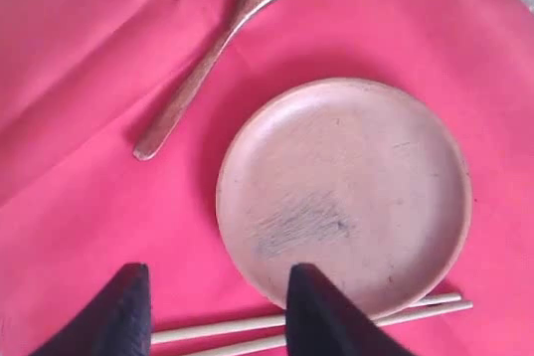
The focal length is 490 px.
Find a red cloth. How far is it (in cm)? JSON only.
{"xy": [45, 50], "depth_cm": 32.1}
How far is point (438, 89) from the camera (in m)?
0.298
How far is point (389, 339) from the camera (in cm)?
8.4
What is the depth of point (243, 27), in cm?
30.8
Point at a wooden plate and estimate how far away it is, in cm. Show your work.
Location: (343, 179)
Opposite edges: (219, 180), (470, 210)
Span in the image = sqrt((470 - 219)^2 + (210 - 180)^2) = 253 px
Actual span: about 14.8 cm
Depth = focal length * actual span / span in the image = 490 * 14.8 / 253 = 28.7 cm
